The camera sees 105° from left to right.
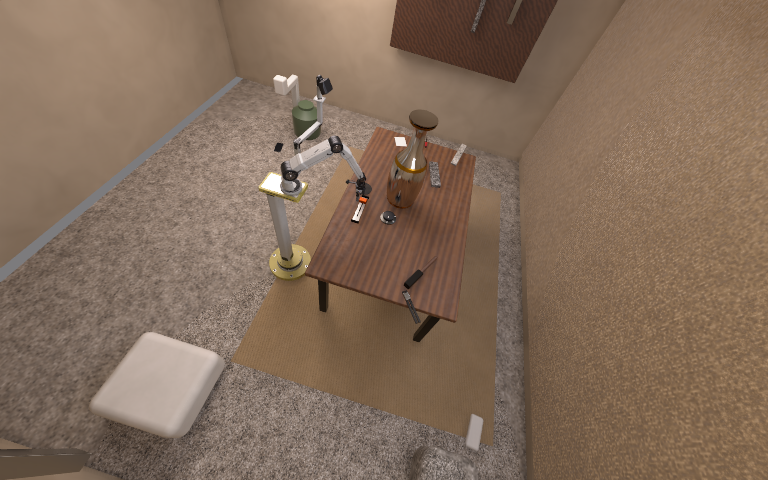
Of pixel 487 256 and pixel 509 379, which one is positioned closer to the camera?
pixel 509 379

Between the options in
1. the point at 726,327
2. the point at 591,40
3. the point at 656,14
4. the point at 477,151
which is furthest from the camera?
the point at 477,151

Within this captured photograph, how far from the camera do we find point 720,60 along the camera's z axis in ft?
4.861

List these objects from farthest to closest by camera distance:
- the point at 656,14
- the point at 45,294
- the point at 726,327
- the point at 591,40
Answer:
the point at 591,40
the point at 45,294
the point at 656,14
the point at 726,327

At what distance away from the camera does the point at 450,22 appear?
9.764ft

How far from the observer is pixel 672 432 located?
1187 mm

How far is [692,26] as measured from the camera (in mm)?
1725

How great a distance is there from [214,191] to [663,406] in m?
3.613

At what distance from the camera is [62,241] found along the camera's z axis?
2467mm

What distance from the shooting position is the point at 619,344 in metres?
1.552

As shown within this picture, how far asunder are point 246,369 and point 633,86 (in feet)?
11.255

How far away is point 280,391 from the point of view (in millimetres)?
2103

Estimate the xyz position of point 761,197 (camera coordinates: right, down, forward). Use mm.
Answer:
(1455, -164, 1135)

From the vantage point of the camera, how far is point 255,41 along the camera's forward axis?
3.767m

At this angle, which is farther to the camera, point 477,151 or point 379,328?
point 477,151

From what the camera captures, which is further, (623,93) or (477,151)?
(477,151)

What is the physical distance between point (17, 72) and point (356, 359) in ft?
10.280

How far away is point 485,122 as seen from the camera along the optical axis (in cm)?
382.1

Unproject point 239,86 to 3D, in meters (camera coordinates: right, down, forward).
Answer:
(-2.011, -2.136, 4.098)

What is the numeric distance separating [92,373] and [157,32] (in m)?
3.100

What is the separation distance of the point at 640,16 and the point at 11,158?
15.752ft

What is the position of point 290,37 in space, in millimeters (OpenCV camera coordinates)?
(-1149, -2489, 3620)

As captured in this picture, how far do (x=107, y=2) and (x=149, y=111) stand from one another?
91.3 cm
